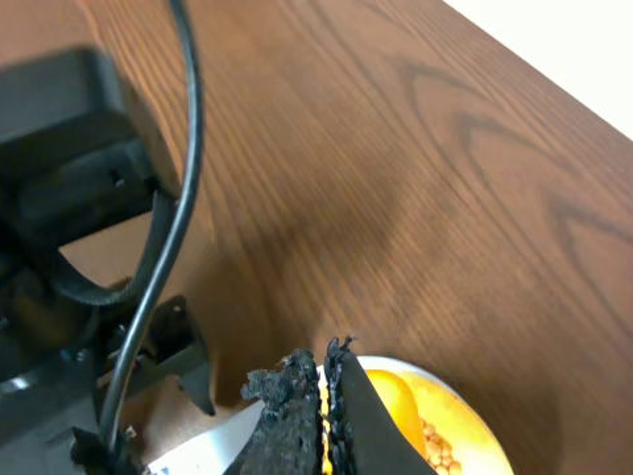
the spot at <624, 325>/the spot at <489, 194> farther from lens: The spot at <489, 194>
the spot at <284, 323> z-depth: 31.9 cm
closer: the spot at <150, 32> or the spot at <537, 265>: The spot at <537, 265>
proximity winner the spot at <90, 411> vs the spot at <571, 217>: The spot at <90, 411>
